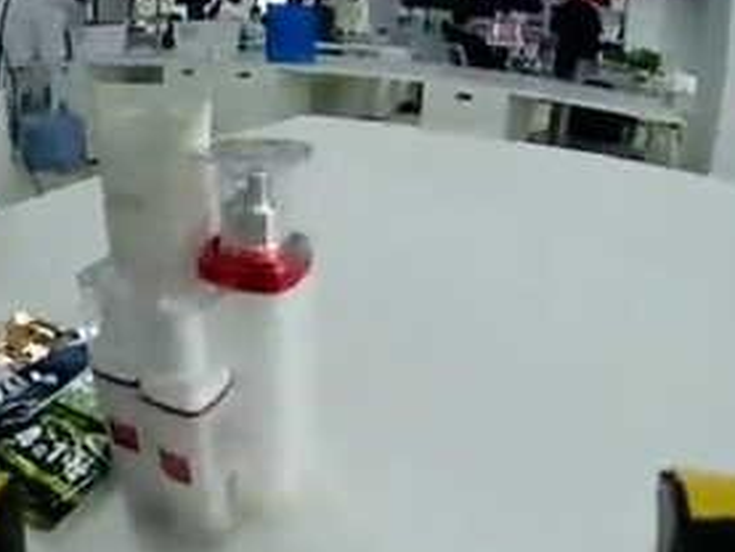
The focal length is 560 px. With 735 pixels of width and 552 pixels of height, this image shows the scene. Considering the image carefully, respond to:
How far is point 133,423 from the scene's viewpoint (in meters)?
0.201

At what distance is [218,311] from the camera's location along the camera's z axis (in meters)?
0.191

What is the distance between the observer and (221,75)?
2740 millimetres

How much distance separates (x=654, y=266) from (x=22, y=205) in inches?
29.24

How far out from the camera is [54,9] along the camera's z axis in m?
3.236

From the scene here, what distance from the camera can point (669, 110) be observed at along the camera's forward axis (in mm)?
2391

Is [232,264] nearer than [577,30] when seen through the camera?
Yes

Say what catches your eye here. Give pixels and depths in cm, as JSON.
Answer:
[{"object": "white table", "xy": [561, 396], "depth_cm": 33.3}, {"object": "bottles", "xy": [184, 330], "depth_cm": 18.0}]

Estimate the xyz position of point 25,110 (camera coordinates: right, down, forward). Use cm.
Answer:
(-243.3, -114.5, 330.2)

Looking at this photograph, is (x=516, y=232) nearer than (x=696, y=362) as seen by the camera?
No

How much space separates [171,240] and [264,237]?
0.039 meters

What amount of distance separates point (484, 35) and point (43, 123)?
340.2 centimetres

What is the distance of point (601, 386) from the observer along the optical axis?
0.344m

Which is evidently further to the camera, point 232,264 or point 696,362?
point 696,362

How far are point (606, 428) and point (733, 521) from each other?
0.810 ft

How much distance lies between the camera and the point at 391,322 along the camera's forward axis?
0.413 metres

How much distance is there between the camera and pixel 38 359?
323 millimetres

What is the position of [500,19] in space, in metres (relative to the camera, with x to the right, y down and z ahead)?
(1.129, -2.115, 4.214)
